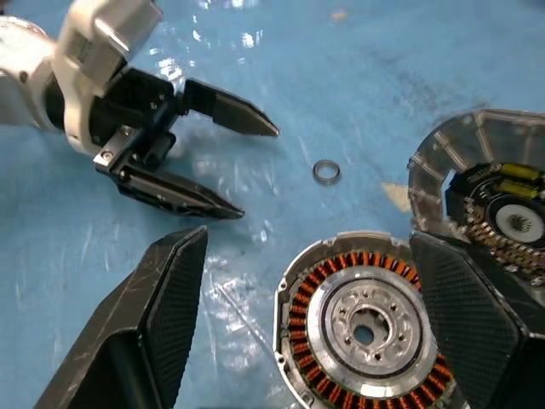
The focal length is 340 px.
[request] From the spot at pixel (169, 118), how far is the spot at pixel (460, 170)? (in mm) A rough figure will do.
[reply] 180 millimeters
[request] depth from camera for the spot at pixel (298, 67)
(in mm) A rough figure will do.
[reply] 335 millimeters
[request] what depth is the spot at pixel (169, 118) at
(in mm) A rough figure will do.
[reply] 232 millimeters
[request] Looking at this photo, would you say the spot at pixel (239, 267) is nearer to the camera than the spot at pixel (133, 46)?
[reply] no
